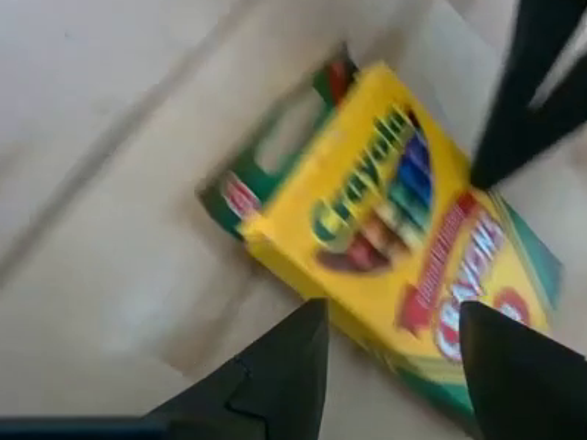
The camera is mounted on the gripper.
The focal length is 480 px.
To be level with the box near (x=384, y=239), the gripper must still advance 23 mm.
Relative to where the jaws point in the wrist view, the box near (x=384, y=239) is 11 mm up.
